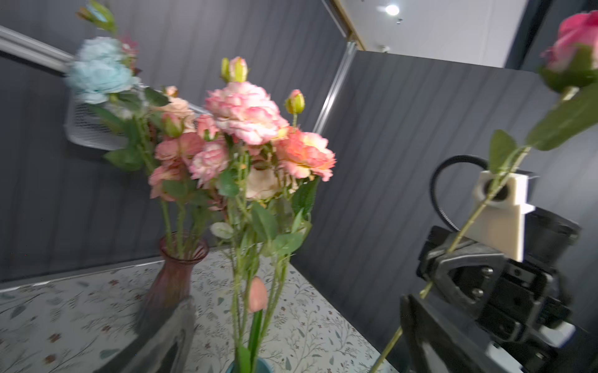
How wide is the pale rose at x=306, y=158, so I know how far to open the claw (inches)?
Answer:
roughly 2.1 in
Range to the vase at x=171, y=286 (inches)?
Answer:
roughly 17.3 in
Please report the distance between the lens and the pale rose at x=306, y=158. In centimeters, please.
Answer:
roughly 24.0 cm
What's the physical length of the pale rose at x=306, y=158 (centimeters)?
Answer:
roughly 7.7 cm
